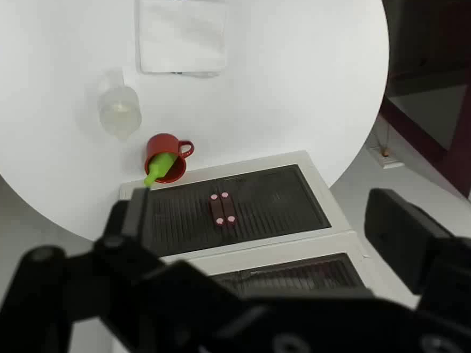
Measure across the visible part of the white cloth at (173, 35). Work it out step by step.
Real span ≈ 17.3 cm
Endpoints: (139, 35), (224, 35)
Span in the image = 224 - 139 = 85 px
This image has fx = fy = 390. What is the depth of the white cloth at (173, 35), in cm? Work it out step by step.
Depth = focal length × real span / span in the image = 390 × 17.3 / 85 = 79.4 cm
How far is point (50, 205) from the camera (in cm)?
100.7
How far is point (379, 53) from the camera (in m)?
0.854
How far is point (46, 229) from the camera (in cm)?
137.3
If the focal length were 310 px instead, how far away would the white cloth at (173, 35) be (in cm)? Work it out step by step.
Depth = focal length × real span / span in the image = 310 × 17.3 / 85 = 63.1 cm
